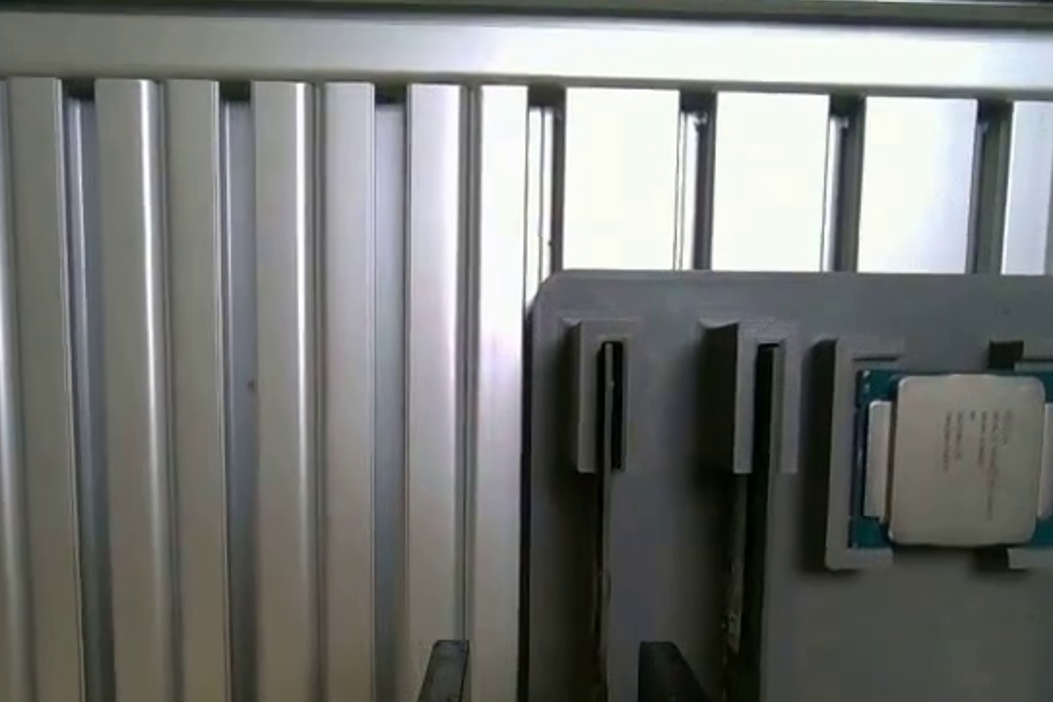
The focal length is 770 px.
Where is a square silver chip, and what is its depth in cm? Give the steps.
Position in the image: (970, 429)
Edges: (962, 545), (971, 374)
Size in pixels = sqrt((971 - 962)^2 + (545 - 374)^2) = 171 px
Actual size ≈ 4.2 cm
Depth = focal length * actual size / size in pixels = 770 * 4.2 / 171 = 18.9 cm
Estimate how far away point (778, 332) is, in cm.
17.5
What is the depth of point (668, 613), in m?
0.20
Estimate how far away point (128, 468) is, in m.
0.21
